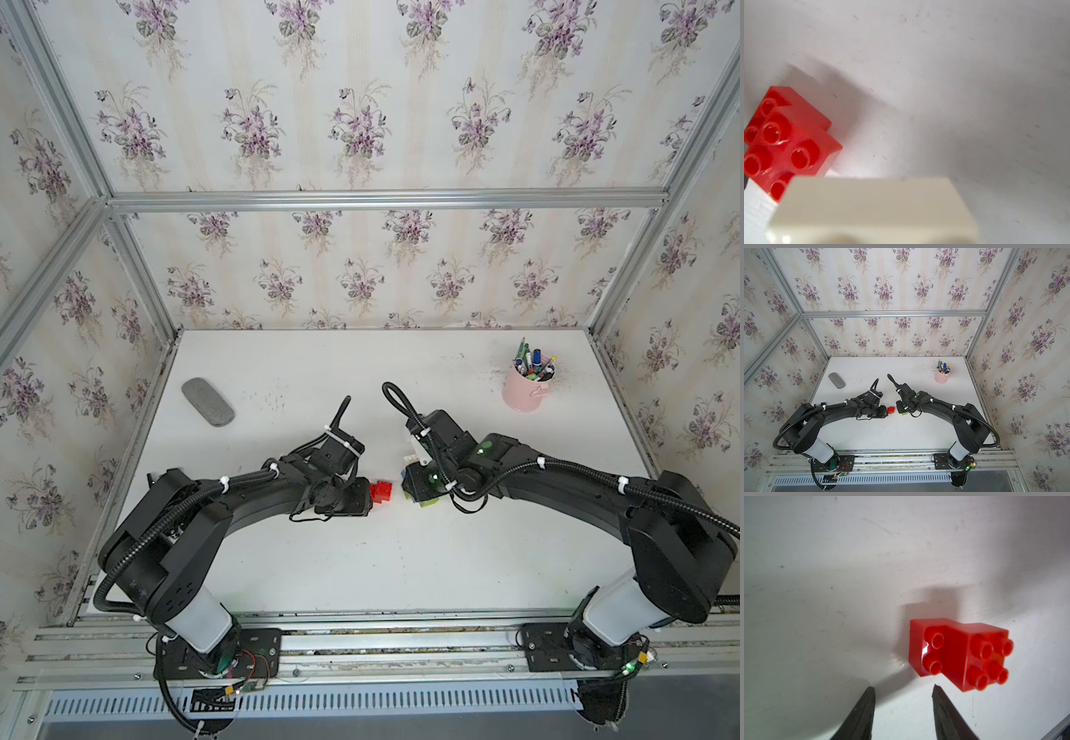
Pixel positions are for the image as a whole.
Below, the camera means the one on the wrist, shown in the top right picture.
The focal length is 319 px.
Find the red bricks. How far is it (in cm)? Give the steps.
Position in the image: (788, 145)
Endpoints: (754, 182), (815, 109)
Apparent span = sqrt((815 - 754)^2 + (182 - 109)^2) = 95 px
True span: about 4.4 cm
Depth = focal length * true span / apparent span = 319 * 4.4 / 95 = 14.8 cm
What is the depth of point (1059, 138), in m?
0.145
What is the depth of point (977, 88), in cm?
15.1
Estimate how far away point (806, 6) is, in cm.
16.8
